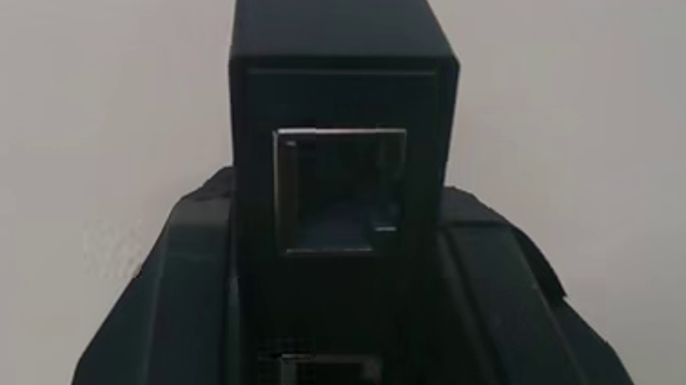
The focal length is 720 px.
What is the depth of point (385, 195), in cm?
6.9
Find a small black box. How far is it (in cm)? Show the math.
Location: (343, 69)
Opposite edges: (236, 193), (440, 193)
Apparent span = 440 - 236 = 204 px
Real span ≈ 2.0 cm
Depth = focal length × real span / apparent span = 720 × 2.0 / 204 = 7.1 cm
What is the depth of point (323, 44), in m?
0.067
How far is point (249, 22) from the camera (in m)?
0.073
